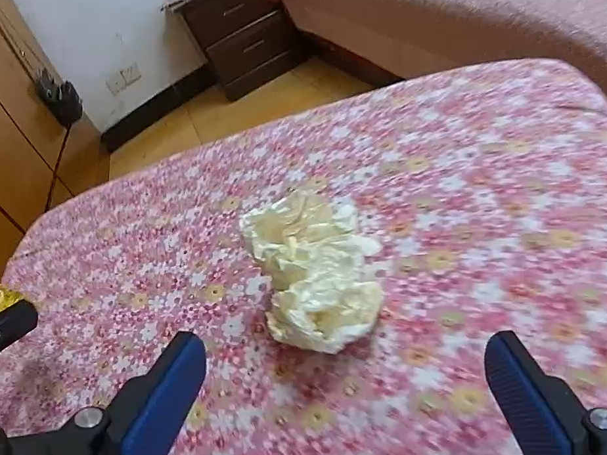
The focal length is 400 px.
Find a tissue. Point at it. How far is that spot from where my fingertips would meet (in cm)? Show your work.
Where the fingertips would meet: at (345, 338), depth ≈ 12.9 cm
Tissue: at (306, 241), depth ≈ 16.3 cm
Ahead = object depth − fingertip depth = 16.3 − 12.9 = 3.4 cm
Right of the fingertips ≈ -1.6 cm
Down from the fingertips ≈ -3.1 cm
Distance = √(ahead² + right² + down²) = √(3.4² + (-1.6)² + (-3.1)²) = 4.9 cm
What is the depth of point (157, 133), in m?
1.778
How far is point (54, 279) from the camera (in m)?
0.282
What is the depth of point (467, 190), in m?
0.205
